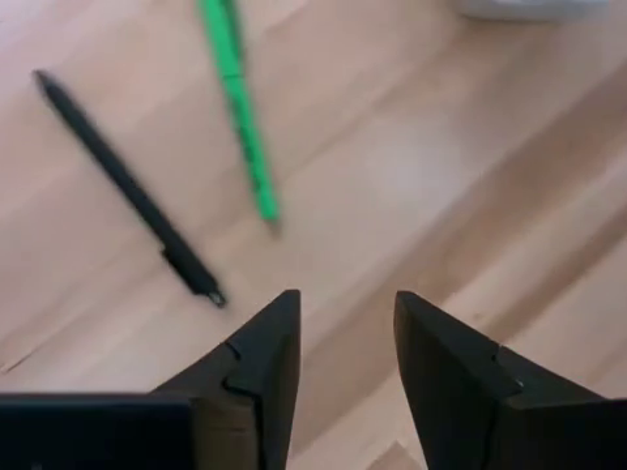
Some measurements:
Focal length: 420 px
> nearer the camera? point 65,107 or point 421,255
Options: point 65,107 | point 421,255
point 65,107
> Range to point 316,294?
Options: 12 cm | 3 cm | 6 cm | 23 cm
23 cm
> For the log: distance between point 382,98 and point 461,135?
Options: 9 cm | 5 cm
5 cm
